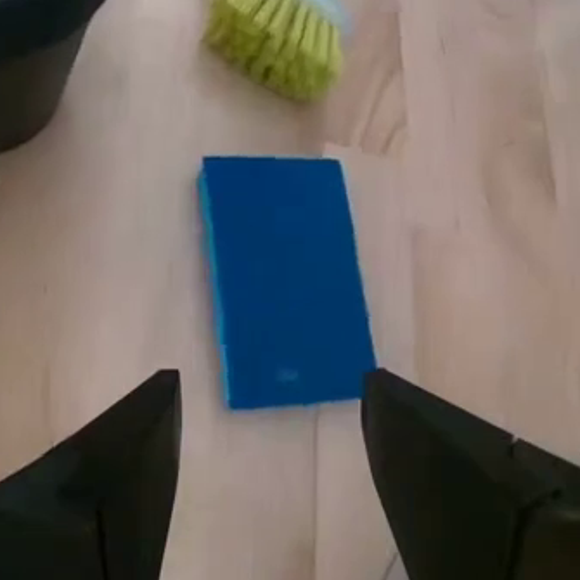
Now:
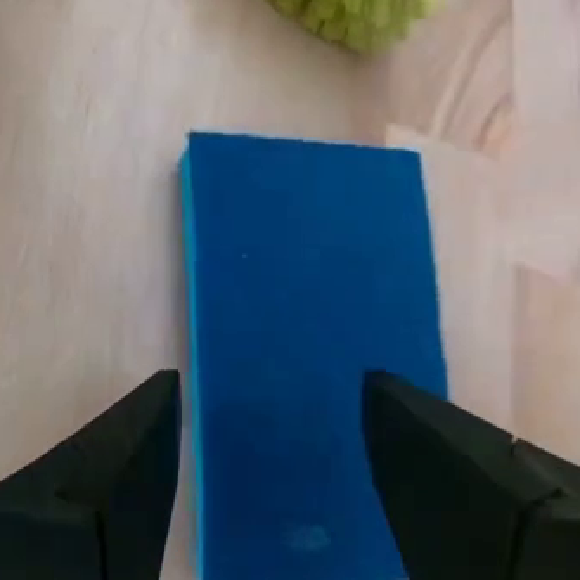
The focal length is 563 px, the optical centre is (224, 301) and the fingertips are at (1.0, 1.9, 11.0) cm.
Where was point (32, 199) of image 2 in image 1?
[115, 204]
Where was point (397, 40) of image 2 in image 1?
[325, 91]
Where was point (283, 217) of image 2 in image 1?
[261, 202]
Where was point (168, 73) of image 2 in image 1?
[186, 122]
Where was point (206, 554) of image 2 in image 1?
[231, 386]
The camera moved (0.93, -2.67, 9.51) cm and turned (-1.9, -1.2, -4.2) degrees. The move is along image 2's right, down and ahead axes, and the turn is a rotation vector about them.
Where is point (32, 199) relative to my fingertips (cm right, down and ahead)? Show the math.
In image 1: (115, 204)
Lens distortion: small
Without the rotation = (115, 204) rotated by (1.9, 1.2, 4.2) degrees = (135, 178)
Parallax in x = 135 - 32 = 103 px
Pixels from centre = 135 - 224 = -89 px
Depth = (focal length * move right - pixels from centre * move ahead) / parallax = (563 * 0.93 - (-89) * 9.51) / 103 = (523.59 - (-846.39)) / 103 = 1369.98 / 103 = 13.3 cm
Right of the camera = (x - centre x) * depth / focal length = (32 - 224) * 13.3 / 563 = -4.5 cm
Down from the camera = (y - centre y) * depth / focal length = (199 - 301) * 13.3 / 563 = -2.4 cm
From the fingertips = (right, down, depth) - fingertips = (-4.5, -2.4, 13.3) - (1.0, 1.9, 11.0) = (-5.5, -4.3, 2.3) cm
If I closed now, would that point be between the fingertips? no
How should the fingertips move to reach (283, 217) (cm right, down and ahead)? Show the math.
In image 1: (261, 202)
Lens distortion: small
Without the rotation = (261, 202) rotated by (1.9, 1.2, 4.2) degrees = (281, 186)
Parallax in y = 186 - 217 = -31 px
Pixels from centre = 186 - 301 = -115 px
Depth = (focal length * move down - pixels from centre * move ahead) / parallax = (563 * (-2.67) - (-115) * 9.51) / (-31) = (-1503.21 - (-1093.65)) / (-31) = -409.56 / (-31) = 13.2 cm
Right of the camera = (x - centre x) * depth / focal length = (283 - 224) * 13.2 / 563 = 1.4 cm
Down from the camera = (y - centre y) * depth / focal length = (217 - 301) * 13.2 / 563 = -2.0 cm
From the fingertips = (right, down, depth) - fingertips = (1.4, -2.0, 13.2) - (1.0, 1.9, 11.0) = (0.4, -3.9, 2.2) cm
If I closed now, would that point be between the fingertips? no
